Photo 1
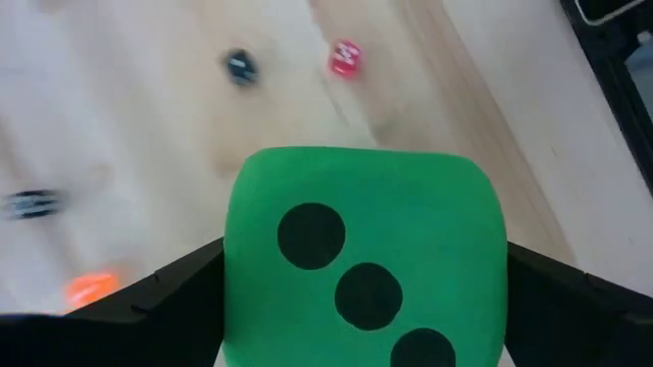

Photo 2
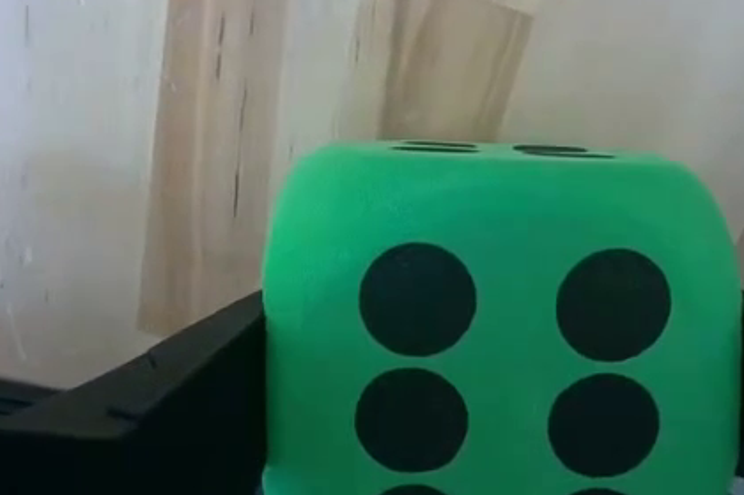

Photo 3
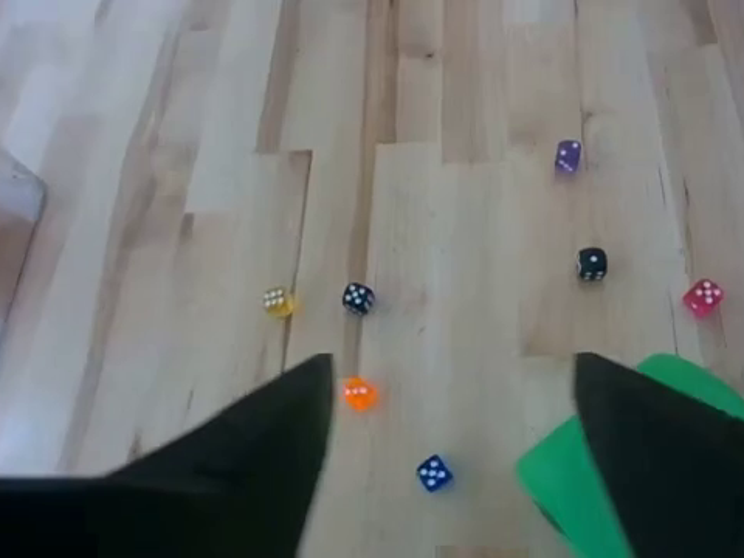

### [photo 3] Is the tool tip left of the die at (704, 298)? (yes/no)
yes

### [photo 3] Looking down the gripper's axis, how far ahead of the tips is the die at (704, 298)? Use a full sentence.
Along where the gripper points, the separation between its tips and the die at (704, 298) is 5.3 in.

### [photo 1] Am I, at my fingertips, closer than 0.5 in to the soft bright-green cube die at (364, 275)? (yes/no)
no

